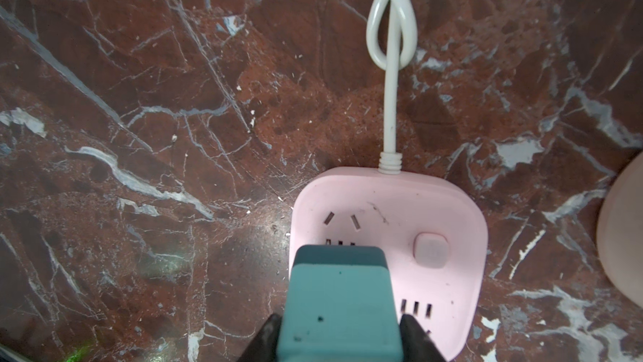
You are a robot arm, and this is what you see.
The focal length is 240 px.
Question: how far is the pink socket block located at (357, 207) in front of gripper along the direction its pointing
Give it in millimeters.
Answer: About 42 mm along the axis.

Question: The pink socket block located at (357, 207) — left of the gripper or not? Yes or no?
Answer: No.

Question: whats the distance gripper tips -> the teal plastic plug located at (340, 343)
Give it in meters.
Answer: The fingertips are 0.018 m from the teal plastic plug located at (340, 343).

